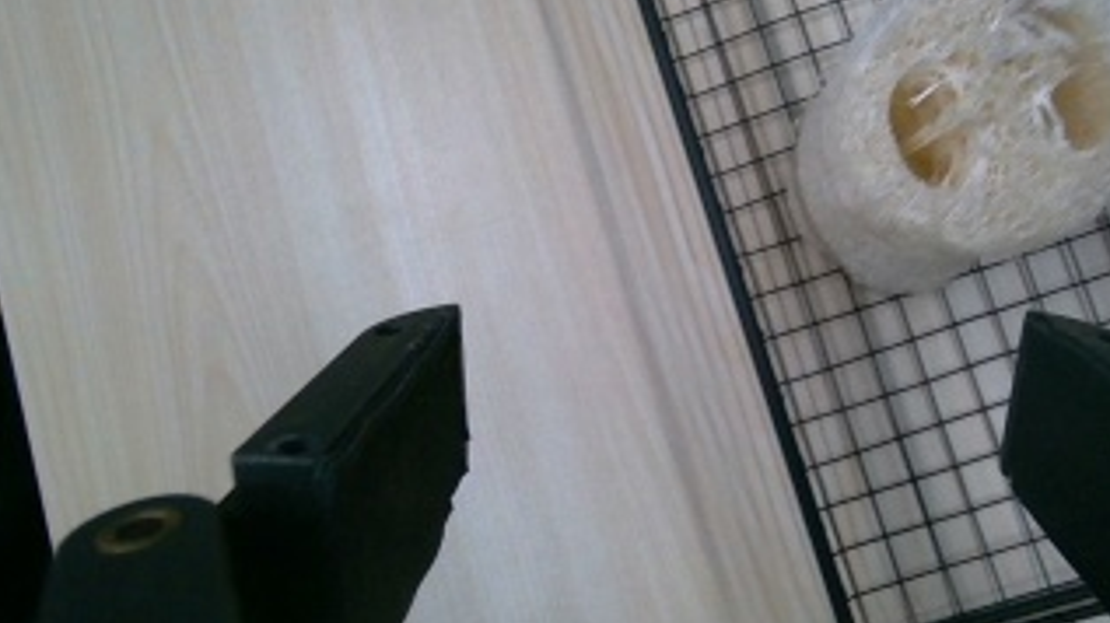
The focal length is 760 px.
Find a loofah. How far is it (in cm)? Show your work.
Location: (978, 113)
Edge pixels: (875, 19), (1081, 225)
Apparent size = sqrt((1081 - 875)^2 + (225 - 19)^2) = 291 px
Actual size: about 5.9 cm
Depth = focal length * actual size / apparent size = 760 * 5.9 / 291 = 15.4 cm
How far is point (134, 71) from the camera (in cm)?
26.2
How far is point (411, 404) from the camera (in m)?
0.081
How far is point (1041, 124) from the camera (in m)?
0.150
